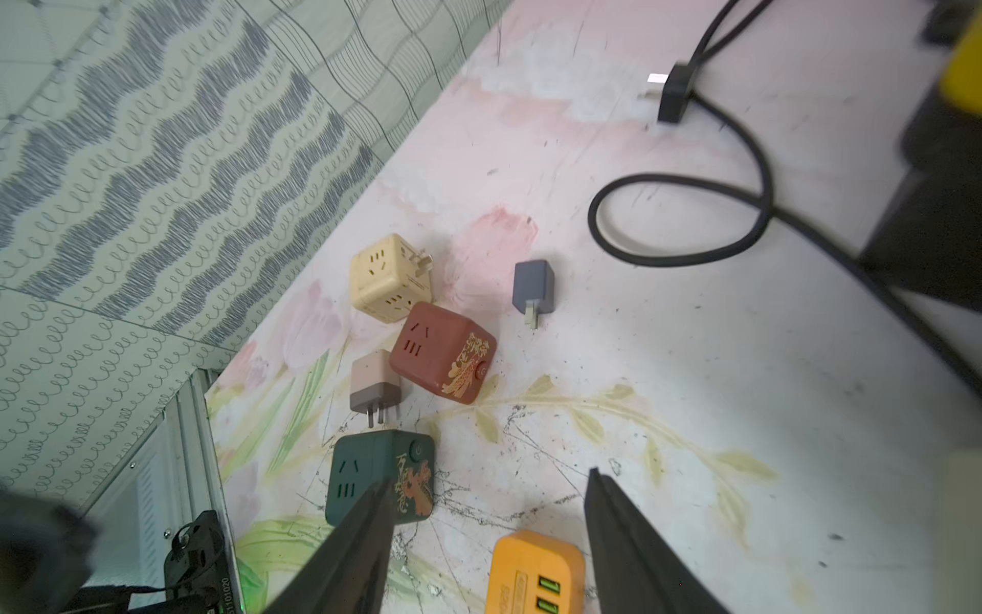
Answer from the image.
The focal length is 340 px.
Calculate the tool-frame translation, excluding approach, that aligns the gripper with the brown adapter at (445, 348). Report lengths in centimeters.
3.1 centimeters left, 5.1 centimeters down

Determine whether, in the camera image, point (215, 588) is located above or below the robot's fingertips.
below

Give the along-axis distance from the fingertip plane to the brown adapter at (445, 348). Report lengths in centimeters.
about 14.4 centimeters

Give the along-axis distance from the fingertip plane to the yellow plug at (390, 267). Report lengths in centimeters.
about 22.5 centimeters

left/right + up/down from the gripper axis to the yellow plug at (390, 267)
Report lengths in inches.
3.5 inches left, 1.0 inches down

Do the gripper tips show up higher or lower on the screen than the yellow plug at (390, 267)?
lower

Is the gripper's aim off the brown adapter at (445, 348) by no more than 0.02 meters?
no

